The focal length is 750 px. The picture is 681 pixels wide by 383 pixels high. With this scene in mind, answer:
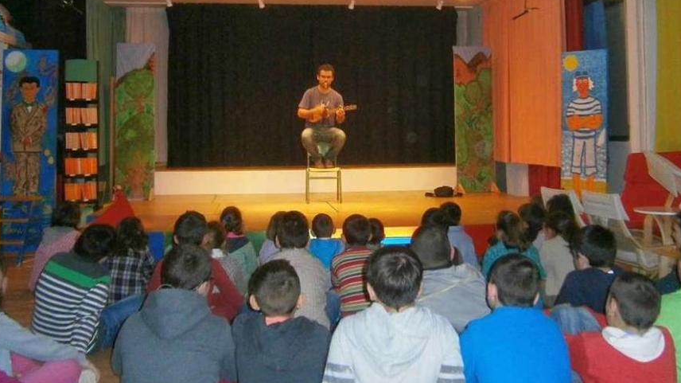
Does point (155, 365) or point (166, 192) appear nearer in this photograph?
point (155, 365)

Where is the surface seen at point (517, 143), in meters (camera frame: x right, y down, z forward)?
(2.52, -0.68, 10.75)

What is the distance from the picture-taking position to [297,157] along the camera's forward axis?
43.2 feet

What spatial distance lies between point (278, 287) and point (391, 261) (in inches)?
13.9

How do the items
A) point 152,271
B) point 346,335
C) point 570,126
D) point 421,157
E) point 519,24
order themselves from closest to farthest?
1. point 346,335
2. point 152,271
3. point 570,126
4. point 519,24
5. point 421,157

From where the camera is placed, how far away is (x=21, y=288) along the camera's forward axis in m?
5.60

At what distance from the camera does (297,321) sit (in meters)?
2.26

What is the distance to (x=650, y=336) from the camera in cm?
215

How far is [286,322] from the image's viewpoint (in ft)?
7.34

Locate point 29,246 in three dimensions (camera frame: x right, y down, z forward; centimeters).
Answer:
(-302, 53, 731)

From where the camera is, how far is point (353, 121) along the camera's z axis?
1313 centimetres

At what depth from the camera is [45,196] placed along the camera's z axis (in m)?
7.79

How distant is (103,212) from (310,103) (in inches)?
154

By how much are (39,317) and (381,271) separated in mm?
1994

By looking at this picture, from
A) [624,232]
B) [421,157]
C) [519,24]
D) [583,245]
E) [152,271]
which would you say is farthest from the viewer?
[421,157]

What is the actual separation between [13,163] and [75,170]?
4.13ft

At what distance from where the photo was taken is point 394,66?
13003mm

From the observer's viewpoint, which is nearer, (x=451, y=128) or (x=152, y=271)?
(x=152, y=271)

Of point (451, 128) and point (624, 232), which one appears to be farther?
point (451, 128)

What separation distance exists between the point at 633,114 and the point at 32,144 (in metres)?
6.44

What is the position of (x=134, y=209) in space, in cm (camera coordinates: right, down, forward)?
(-254, 22, 927)

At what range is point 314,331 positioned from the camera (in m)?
2.29

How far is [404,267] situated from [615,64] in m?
7.95
